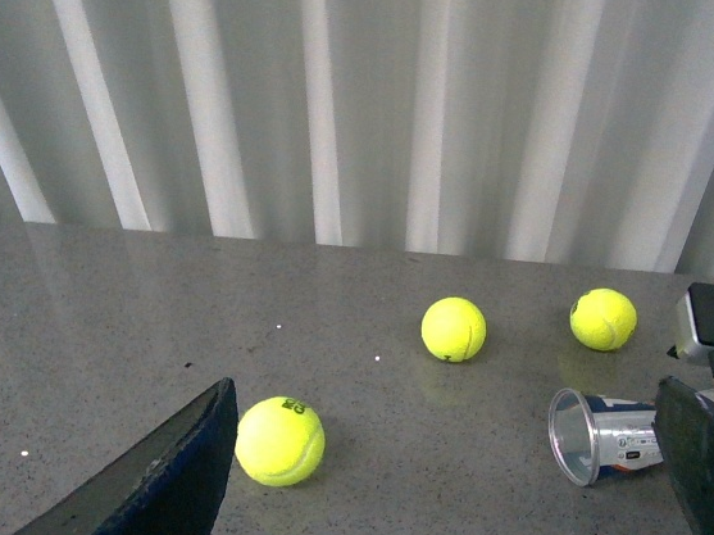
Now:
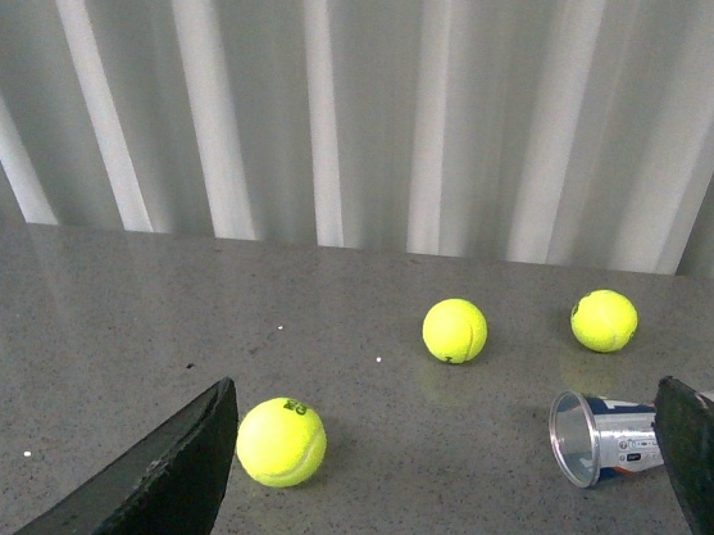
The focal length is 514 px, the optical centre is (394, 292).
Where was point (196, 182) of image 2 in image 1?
[194, 181]
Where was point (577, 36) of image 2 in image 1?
[576, 34]
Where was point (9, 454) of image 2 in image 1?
[6, 454]
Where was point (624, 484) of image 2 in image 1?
[623, 482]
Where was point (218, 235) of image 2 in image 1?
[216, 234]
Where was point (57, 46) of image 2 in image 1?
[54, 44]
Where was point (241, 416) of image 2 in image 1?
[240, 415]
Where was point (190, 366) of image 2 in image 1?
[188, 365]
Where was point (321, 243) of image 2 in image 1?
[319, 241]
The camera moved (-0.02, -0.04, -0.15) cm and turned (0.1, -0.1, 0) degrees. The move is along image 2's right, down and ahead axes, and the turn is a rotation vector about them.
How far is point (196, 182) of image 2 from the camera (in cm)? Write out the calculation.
In image 1: (194, 181)
Lens distortion: small
With the camera's turn undone = (194, 181) rotated by (-0.1, 0.1, 0) degrees = (195, 182)
Parallax in x = 195 - 196 = -1 px, too small to triangulate
Estimated depth ≈ 75.2 cm
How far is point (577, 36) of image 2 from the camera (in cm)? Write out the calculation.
In image 1: (576, 34)
Lens distortion: small
With the camera's turn undone = (576, 34) rotated by (-0.1, 0.1, 0) degrees = (577, 35)
Parallax in y = 35 - 36 = -1 px, too small to triangulate
Estimated depth ≈ 58.5 cm
